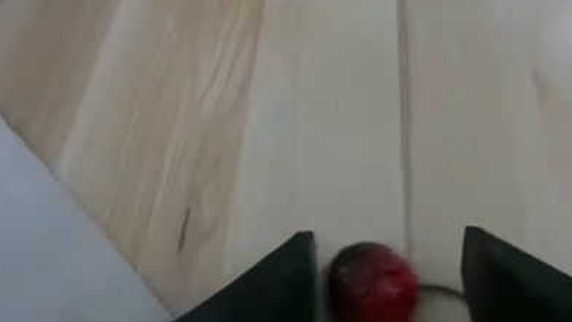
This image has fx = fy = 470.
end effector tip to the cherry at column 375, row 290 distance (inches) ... 0.7
